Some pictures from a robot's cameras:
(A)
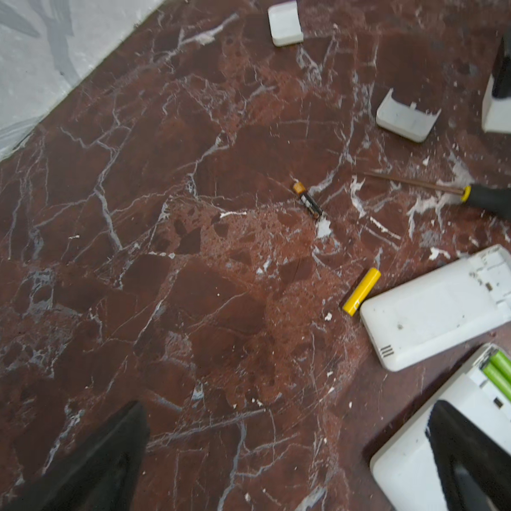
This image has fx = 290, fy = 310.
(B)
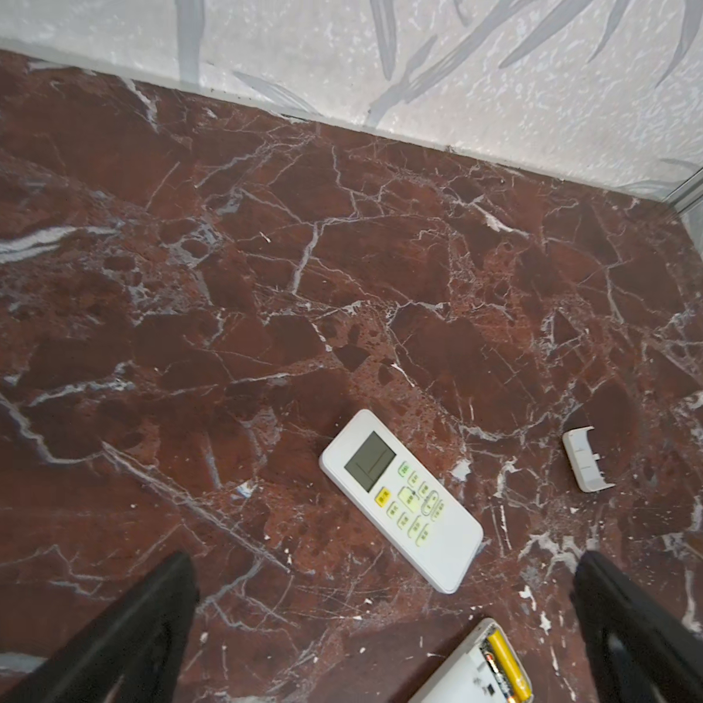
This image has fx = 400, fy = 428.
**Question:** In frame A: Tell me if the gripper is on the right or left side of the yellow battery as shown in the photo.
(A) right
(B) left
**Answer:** B

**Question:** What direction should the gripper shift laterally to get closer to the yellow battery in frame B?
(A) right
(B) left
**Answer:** A

